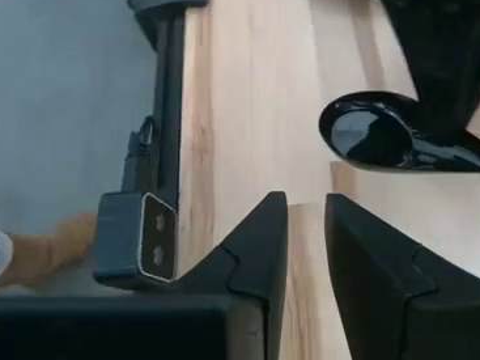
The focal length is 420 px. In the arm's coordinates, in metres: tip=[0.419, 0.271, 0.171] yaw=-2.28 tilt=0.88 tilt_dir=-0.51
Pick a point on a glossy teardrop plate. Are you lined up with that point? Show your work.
Glossy teardrop plate: pixel (390, 139)
Going straight down, the gripper lands at: (347, 296)
Error right in the picture ≈ 0.032 m
Error up in the picture ≈ 0.069 m
Picture right, in the arm's axes = (cos(yaw), sin(yaw)) = (cos(-2.28), sin(-2.28)) = (-0.651, -0.759)
Picture up, in the arm's axes = (-sin(yaw), cos(yaw)) = (0.759, -0.651)
Move = error right × picture right + error up × picture up = 0.032 × (-0.651, -0.759) + 0.069 × (0.759, -0.651) = (0.032, -0.069) m
Goal = tip + move = (0.419, 0.271) + (0.032, -0.069) = (0.451, 0.202) m
Distance to move = √(0.032² + (-0.069)²) = 0.076 m
Lined up (within 0.02 m)? 0.076 ≥ 0.02, so no
